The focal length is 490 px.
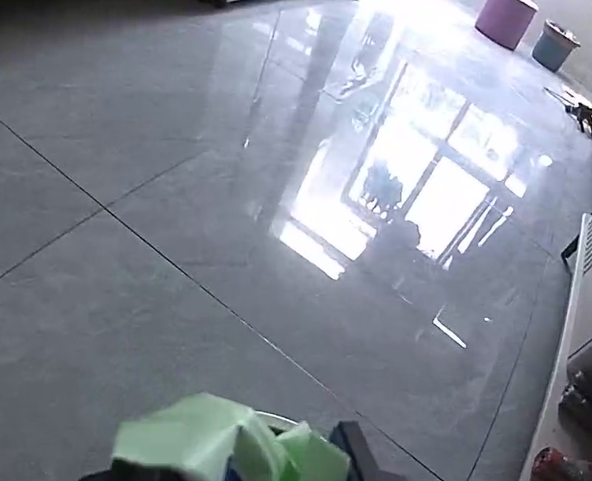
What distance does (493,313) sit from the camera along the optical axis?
1.003m

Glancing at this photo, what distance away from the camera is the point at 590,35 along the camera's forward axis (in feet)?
9.173

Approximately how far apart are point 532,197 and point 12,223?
144.0cm

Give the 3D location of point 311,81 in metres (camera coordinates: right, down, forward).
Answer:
(0.054, -0.487, 1.427)

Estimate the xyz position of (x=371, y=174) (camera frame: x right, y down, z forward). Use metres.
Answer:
(0.187, -0.165, 1.186)

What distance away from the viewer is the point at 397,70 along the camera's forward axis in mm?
1734

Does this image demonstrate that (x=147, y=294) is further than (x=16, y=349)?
Yes

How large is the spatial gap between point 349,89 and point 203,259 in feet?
2.905

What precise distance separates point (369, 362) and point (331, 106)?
0.811 metres

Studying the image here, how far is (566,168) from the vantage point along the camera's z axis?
5.736ft

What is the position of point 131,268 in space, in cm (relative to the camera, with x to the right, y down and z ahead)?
(-27.4, 4.4, 77.4)

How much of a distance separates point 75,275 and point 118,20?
1044mm

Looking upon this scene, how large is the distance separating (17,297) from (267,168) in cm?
60.0

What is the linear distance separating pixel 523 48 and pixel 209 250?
303.0 cm

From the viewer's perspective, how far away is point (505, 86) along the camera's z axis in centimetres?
210.7

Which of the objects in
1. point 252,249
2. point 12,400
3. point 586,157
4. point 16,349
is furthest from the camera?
point 586,157

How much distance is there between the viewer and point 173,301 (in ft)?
2.492

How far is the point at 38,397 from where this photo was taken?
57.9cm

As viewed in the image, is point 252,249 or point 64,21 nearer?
point 252,249

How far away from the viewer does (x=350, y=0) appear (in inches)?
86.96

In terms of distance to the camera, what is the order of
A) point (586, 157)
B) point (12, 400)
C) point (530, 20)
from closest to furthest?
point (12, 400)
point (586, 157)
point (530, 20)

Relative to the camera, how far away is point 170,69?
1.245 meters

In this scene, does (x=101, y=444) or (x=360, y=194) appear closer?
(x=101, y=444)
